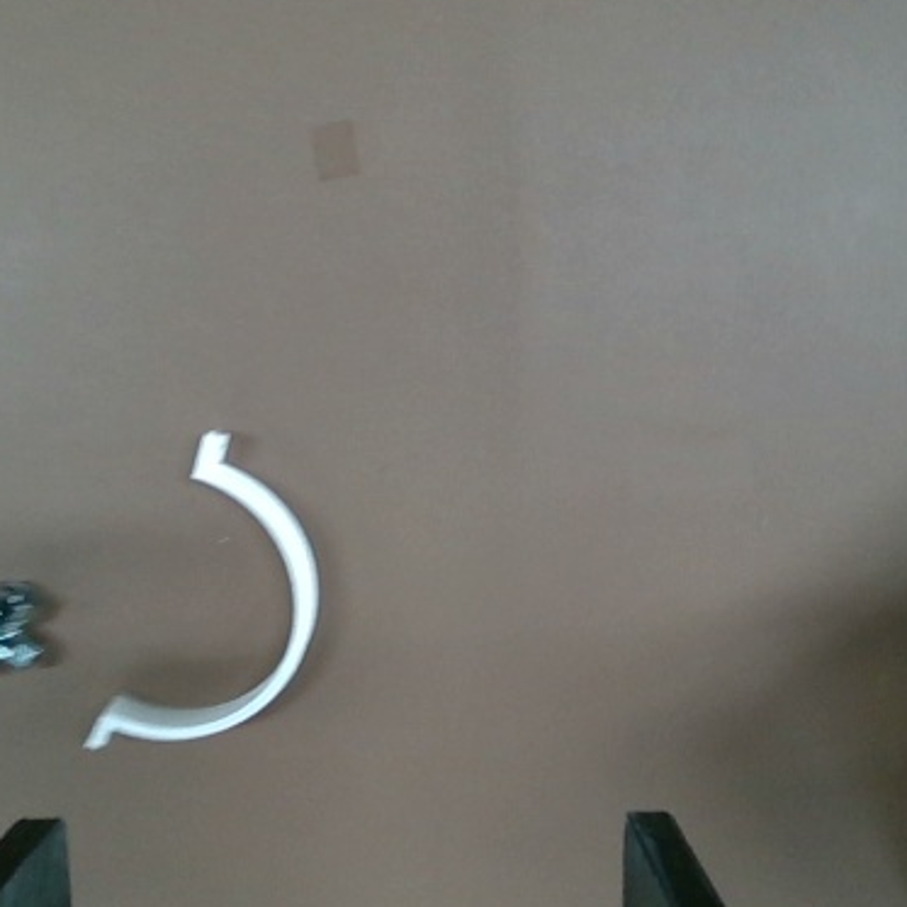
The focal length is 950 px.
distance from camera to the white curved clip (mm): 540
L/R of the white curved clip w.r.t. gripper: left
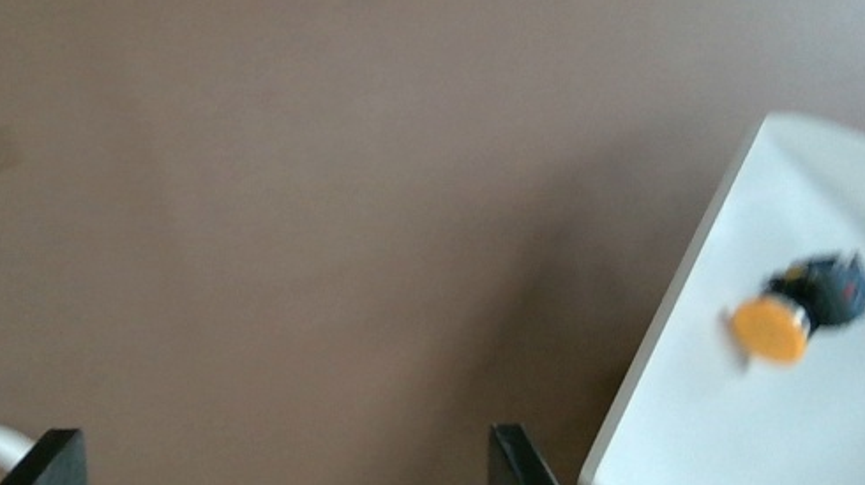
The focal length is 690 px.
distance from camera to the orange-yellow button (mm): 442
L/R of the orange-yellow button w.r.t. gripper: right
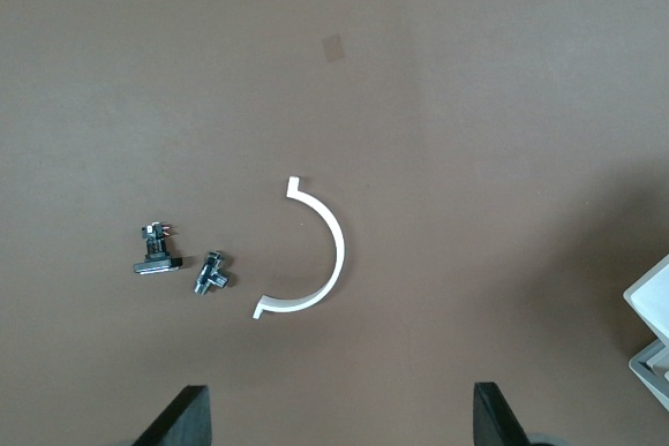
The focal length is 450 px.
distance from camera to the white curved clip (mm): 590
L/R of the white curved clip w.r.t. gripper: left
